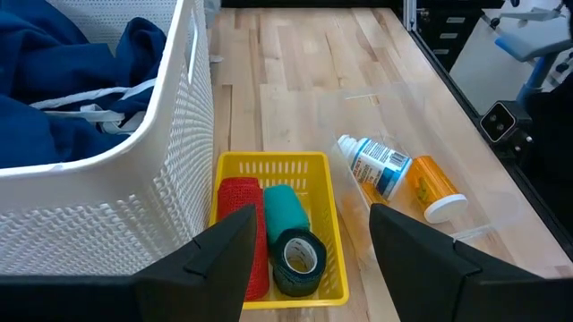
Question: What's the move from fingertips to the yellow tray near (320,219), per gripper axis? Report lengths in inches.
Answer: That's 0.9 inches to the right, 4.0 inches down and 6.6 inches forward.

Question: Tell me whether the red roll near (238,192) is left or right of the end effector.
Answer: For the red roll near (238,192), it's left.

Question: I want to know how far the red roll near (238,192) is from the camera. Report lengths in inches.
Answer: Roughly 10.5 inches.

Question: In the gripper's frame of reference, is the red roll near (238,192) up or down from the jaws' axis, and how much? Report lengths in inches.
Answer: In the end effector's frame, the vertical correction needed to align with the red roll near (238,192) is 2.4 inches down.

